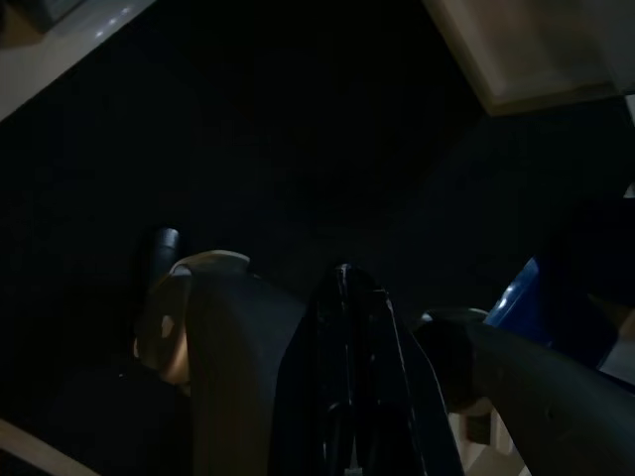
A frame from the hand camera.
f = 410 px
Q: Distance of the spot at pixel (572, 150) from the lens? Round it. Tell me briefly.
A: Roughly 36 inches from the viewpoint.
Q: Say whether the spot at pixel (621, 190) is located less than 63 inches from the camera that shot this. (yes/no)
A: yes
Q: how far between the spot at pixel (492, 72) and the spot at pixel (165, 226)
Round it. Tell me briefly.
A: The distance is about 24 inches.
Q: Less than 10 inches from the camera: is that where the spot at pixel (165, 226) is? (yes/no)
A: no
